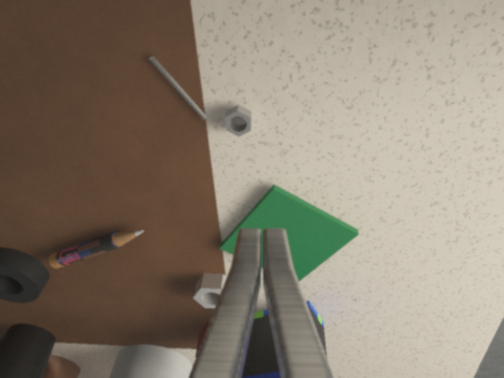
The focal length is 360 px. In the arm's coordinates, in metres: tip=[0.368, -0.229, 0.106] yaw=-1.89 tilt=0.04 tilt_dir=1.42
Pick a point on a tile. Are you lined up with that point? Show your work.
Tile: pixel (301, 226)
Where the gripper would land: (268, 121)
Error right in the picture ≈ 0.027 m
Error up in the picture ≈ -0.089 m
Picture right, in the arm's axes = (cos(yaw), sin(yaw)) = (cos(-1.89), sin(-1.89)) = (-0.314, -0.949)
Picture up, in the arm's axes = (-sin(yaw), cos(yaw)) = (0.949, -0.314)
Move = error right × picture right + error up × picture up = 0.027 × (-0.314, -0.949) + (-0.089) × (0.949, -0.314) = (-0.093, 0.002) m
New position = tip + move = (0.368, -0.229) + (-0.093, 0.002) = (0.275, -0.227) m
Distance to move = √((-0.093)² + 0.002²) = 0.093 m
Lined up (within 0.02 m)? 0.093 ≥ 0.02, so no
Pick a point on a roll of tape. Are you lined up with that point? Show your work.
Roll of tape: pixel (24, 273)
Where the gripper would land: (268, 121)
Error right in the picture ≈ -0.218 m
Error up in the picture ≈ -0.148 m
Picture right, in the arm's axes = (cos(yaw), sin(yaw)) = (cos(-1.89), sin(-1.89)) = (-0.314, -0.949)
Picture up, in the arm's axes = (-sin(yaw), cos(yaw)) = (0.949, -0.314)
Move = error right × picture right + error up × picture up = -0.218 × (-0.314, -0.949) + (-0.148) × (0.949, -0.314) = (-0.072, 0.253) m
New position = tip + move = (0.368, -0.229) + (-0.072, 0.253) = (0.296, 0.024) m
Distance to move = √((-0.072)² + 0.253²) = 0.263 m
Lined up (within 0.02 m)? 0.263 ≥ 0.02, so no
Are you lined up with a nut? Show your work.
Nut: pixel (235, 127)
Where the gripper would land: (268, 121)
Error right in the picture ≈ -0.020 m
Error up in the picture ≈ -0.002 m
Picture right, in the arm's axes = (cos(yaw), sin(yaw)) = (cos(-1.89), sin(-1.89)) = (-0.314, -0.949)
Picture up, in the arm's axes = (-sin(yaw), cos(yaw)) = (0.949, -0.314)
Move = error right × picture right + error up × picture up = -0.020 × (-0.314, -0.949) + (-0.002) × (0.949, -0.314) = (0.004, 0.020) m
New position = tip + move = (0.368, -0.229) + (0.004, 0.020) = (0.372, -0.209) m
Distance to move = √(0.004² + 0.020²) = 0.02040 m
Lined up (within 0.02 m)? 0.02040 ≥ 0.02, so no
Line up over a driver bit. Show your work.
Driver bit: pixel (177, 87)
Where the gripper would land: (268, 121)
Error right in the picture ≈ -0.054 m
Error up in the picture ≈ 0.024 m
Picture right, in the arm's axes = (cos(yaw), sin(yaw)) = (cos(-1.89), sin(-1.89)) = (-0.314, -0.949)
Picture up, in the arm's axes = (-sin(yaw), cos(yaw)) = (0.949, -0.314)
Move = error right × picture right + error up × picture up = -0.054 × (-0.314, -0.949) + 0.024 × (0.949, -0.314) = (0.040, 0.044) m
New position = tip + move = (0.368, -0.229) + (0.040, 0.044) = (0.408, -0.185) m
Distance to move = √(0.040² + 0.044²) = 0.059 m
Lined up to begin with (within 0.02 m)? 0.059 ≥ 0.02, so no
